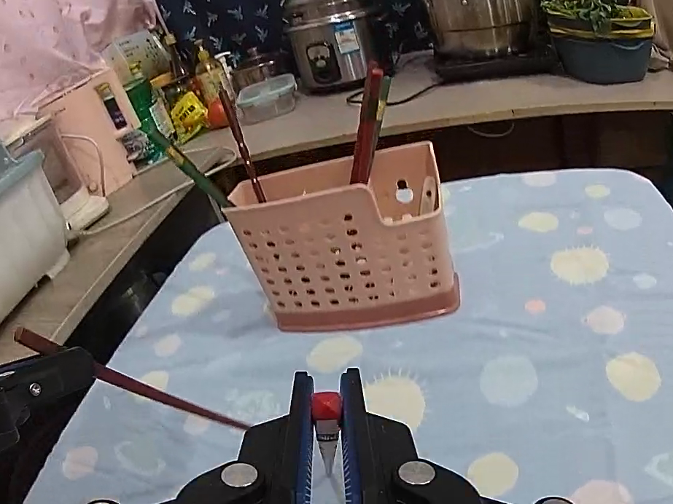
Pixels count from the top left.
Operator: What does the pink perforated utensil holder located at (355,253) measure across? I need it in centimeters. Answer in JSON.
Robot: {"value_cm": 18.0}
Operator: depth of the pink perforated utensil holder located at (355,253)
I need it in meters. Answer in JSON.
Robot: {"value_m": 0.384}
